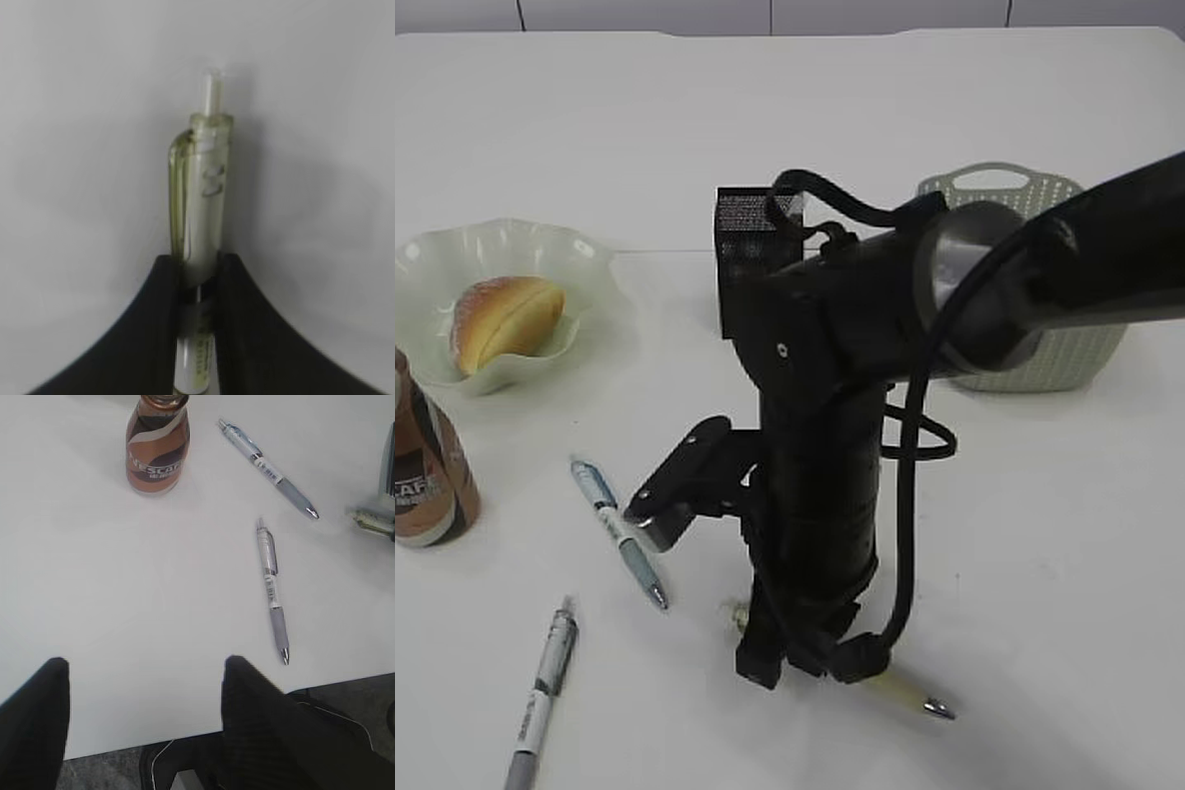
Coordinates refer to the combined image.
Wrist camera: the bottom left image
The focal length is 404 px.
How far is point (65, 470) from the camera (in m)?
0.428
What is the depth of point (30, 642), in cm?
38.7
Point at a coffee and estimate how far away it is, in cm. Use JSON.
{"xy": [158, 444], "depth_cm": 33.5}
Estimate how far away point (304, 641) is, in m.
0.401
